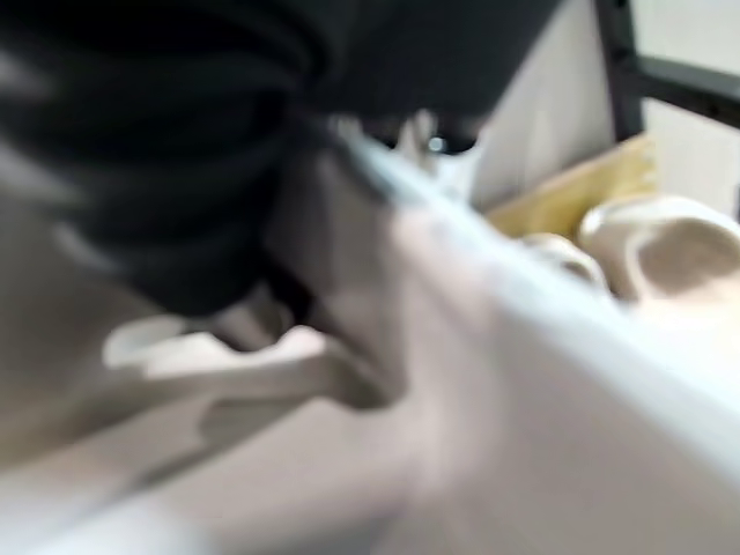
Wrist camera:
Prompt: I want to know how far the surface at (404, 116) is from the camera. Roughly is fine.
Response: 78 mm

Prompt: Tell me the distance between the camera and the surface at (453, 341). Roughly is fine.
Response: 75 mm

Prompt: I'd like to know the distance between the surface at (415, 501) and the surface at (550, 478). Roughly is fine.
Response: 28 mm

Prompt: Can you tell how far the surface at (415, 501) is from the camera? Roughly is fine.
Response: 78 mm

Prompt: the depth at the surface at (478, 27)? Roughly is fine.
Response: 67 mm

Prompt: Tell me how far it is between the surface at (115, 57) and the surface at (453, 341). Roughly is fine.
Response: 70 mm

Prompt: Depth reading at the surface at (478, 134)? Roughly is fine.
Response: 101 mm

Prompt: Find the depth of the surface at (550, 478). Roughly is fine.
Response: 64 mm

